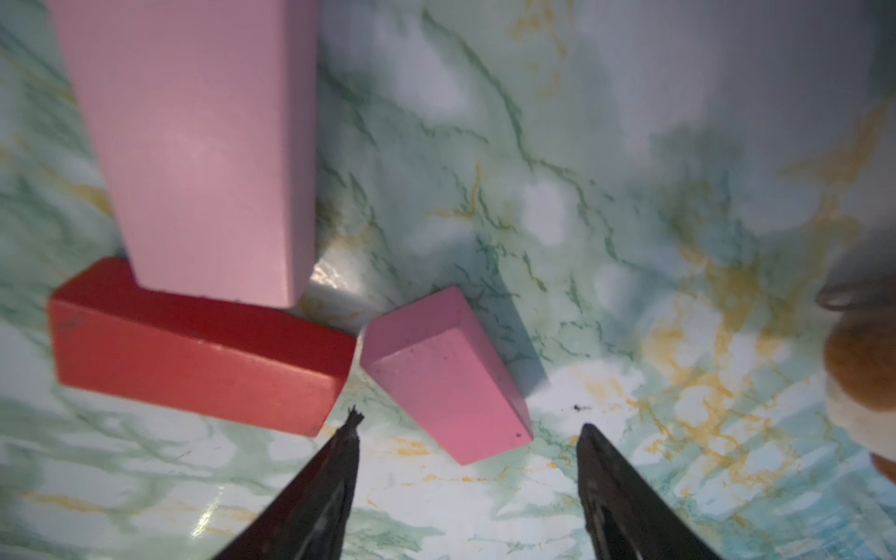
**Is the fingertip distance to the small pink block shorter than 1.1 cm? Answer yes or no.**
no

